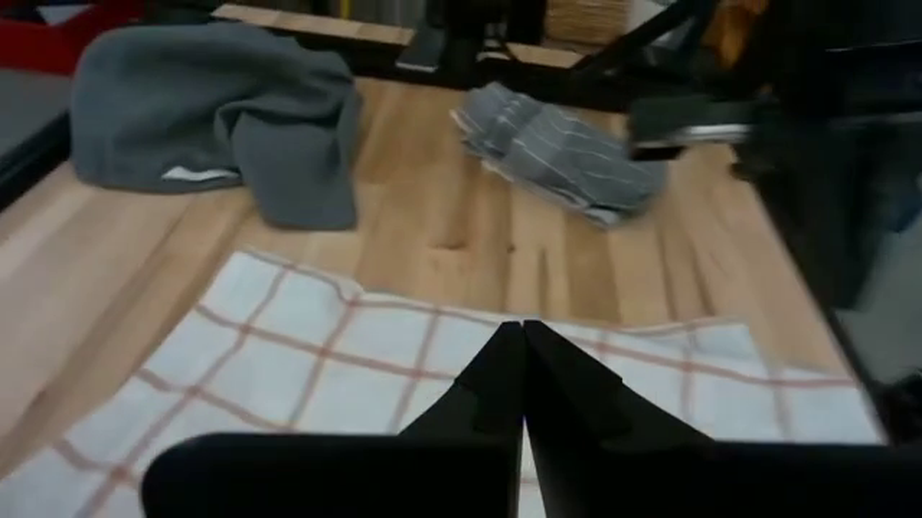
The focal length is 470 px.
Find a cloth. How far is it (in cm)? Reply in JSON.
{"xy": [212, 108], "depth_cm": 44.9}
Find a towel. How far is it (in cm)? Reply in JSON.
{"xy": [549, 151], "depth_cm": 46.2}
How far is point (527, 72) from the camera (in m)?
0.626
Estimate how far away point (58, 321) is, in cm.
33.1
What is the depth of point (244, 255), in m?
0.386
